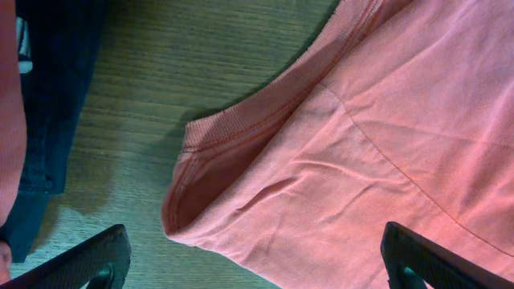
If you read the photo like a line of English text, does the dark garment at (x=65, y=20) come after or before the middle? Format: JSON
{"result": "before"}
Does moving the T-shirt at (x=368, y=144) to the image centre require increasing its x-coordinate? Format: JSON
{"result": "no"}
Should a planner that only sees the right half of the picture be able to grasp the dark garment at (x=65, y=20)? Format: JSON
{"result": "no"}
